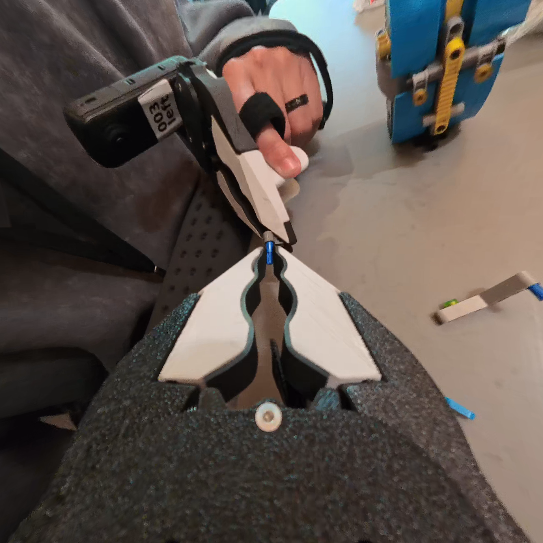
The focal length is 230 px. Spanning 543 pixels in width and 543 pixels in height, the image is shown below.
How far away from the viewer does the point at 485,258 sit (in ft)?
0.497

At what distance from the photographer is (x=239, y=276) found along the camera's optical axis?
10.5cm

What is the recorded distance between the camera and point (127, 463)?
45 mm

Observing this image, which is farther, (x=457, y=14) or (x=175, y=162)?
(x=175, y=162)

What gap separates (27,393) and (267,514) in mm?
272

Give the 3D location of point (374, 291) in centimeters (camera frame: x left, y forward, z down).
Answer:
(-7.9, 17.5, 1.5)

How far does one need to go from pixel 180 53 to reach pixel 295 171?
25.1 centimetres

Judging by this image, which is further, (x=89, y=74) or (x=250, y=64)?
(x=89, y=74)

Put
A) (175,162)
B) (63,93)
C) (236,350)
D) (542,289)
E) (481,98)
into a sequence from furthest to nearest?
1. (175,162)
2. (63,93)
3. (481,98)
4. (542,289)
5. (236,350)

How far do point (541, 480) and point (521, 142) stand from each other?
0.691ft

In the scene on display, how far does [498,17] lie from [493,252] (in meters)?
0.129

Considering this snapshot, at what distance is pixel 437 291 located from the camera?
6.19 inches

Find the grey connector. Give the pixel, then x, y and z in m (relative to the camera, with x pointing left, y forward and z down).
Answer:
(268, 236), at (0.002, 0.152, -0.024)

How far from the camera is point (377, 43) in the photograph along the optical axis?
6.19 inches

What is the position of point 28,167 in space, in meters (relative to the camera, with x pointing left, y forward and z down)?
(0.202, 0.189, -0.087)

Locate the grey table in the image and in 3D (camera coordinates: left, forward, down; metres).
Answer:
(411,235), at (-0.110, 0.178, -0.028)

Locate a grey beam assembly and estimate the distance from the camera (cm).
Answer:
(484, 296), 13.7 cm

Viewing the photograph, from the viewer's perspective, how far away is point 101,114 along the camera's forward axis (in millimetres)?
157

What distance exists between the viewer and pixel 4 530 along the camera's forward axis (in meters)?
0.160

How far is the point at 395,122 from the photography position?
7.01 inches

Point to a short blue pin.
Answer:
(269, 253)
